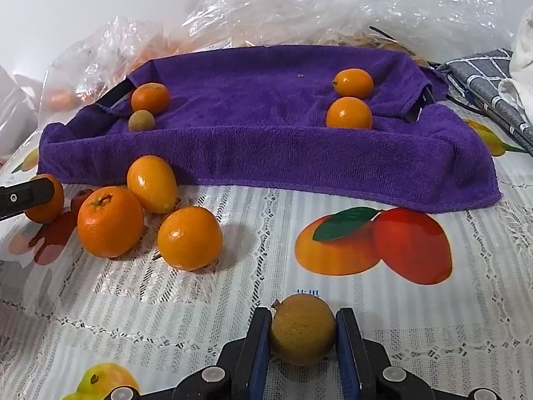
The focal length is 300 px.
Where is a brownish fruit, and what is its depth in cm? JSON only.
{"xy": [303, 335], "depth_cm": 10.1}
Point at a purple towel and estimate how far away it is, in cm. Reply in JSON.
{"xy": [258, 141], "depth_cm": 16.7}
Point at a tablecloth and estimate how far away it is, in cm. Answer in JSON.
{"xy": [518, 308], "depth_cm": 12.4}
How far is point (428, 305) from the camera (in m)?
0.13
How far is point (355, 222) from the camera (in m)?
0.17
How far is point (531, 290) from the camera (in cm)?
13.0
